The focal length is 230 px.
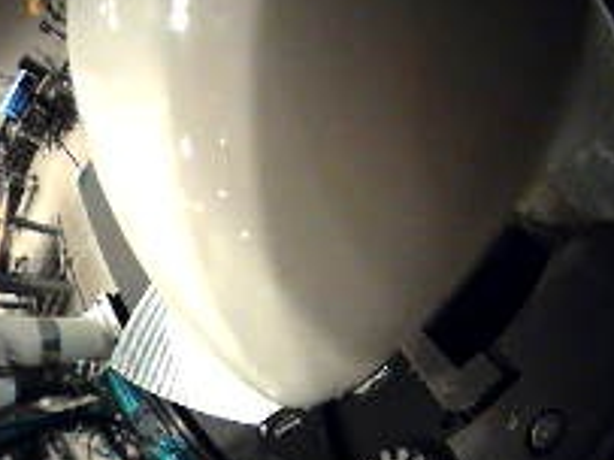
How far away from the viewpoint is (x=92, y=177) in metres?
0.407

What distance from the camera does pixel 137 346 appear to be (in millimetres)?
208

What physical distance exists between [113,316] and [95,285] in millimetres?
1569

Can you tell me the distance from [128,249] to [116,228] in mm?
65

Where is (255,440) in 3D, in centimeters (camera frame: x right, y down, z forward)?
(-4.9, 26.0, 21.5)

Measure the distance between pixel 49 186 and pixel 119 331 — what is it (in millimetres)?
3483

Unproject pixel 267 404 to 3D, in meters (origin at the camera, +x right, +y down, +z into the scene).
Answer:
(-0.033, 0.182, 0.203)

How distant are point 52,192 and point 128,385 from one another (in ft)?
10.788

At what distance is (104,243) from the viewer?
1.106 ft

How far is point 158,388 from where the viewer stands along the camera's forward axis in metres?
0.199

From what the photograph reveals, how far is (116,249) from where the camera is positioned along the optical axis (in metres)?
0.326

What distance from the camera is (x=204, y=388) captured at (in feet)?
0.714

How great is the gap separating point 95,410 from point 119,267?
49.6 cm

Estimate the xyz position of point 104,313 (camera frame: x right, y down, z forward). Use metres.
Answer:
(-0.439, 0.191, 0.367)

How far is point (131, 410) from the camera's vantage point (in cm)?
32.0

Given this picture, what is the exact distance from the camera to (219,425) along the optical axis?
0.227 meters

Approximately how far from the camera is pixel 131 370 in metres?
0.185
